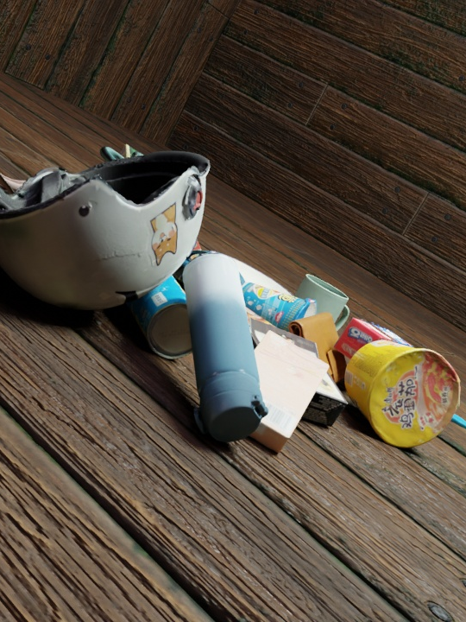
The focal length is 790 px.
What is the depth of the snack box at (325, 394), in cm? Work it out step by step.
Edges: (257, 316), (327, 427)
True size across the line of sight: about 16.4 cm
Size in pixels = sqrt((327 - 257)^2 + (427 - 316)^2) = 131 px
Depth = focal length * true size / size in pixels = 790 * 16.4 / 131 = 98.9 cm
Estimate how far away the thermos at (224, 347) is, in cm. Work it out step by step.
Edges: (198, 250), (236, 441)
True size across the line of sight: about 19.9 cm
Size in pixels = sqrt((236 - 198)^2 + (441 - 250)^2) = 195 px
Depth = focal length * true size / size in pixels = 790 * 19.9 / 195 = 80.6 cm
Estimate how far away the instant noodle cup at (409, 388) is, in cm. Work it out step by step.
Edges: (345, 389), (460, 389)
True size across the line of sight: about 15.9 cm
Size in pixels = 460 - 345 = 115 px
Depth = focal length * true size / size in pixels = 790 * 15.9 / 115 = 109.2 cm
